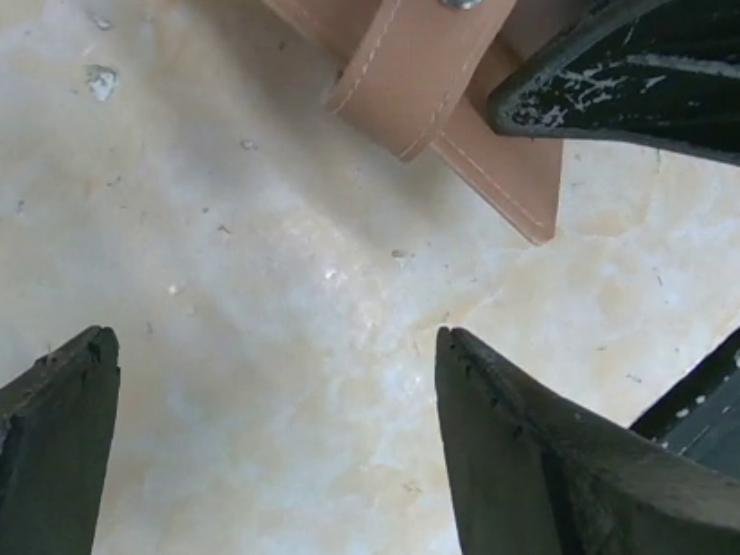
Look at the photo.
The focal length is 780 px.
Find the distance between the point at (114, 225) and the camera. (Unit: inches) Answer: About 7.1 inches from the camera.
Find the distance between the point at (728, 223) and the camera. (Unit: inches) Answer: About 10.5 inches from the camera.
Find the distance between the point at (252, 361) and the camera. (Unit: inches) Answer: About 7.7 inches from the camera.
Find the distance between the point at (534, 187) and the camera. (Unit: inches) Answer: About 7.1 inches from the camera.
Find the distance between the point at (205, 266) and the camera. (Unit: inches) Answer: About 7.5 inches from the camera.
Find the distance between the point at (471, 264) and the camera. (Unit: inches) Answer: About 8.8 inches from the camera.
